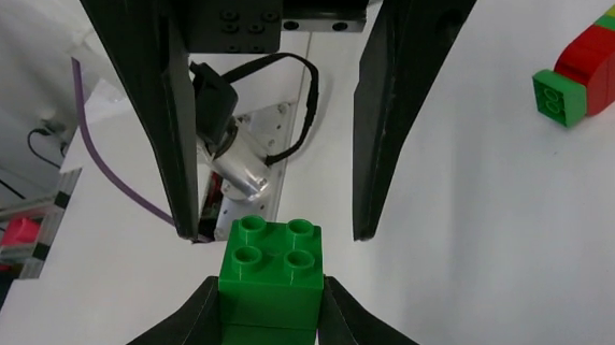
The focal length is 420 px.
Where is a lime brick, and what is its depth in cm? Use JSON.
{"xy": [561, 97], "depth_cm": 33.0}
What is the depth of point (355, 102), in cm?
16.9
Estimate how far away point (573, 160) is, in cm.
35.2
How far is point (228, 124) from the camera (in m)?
0.470
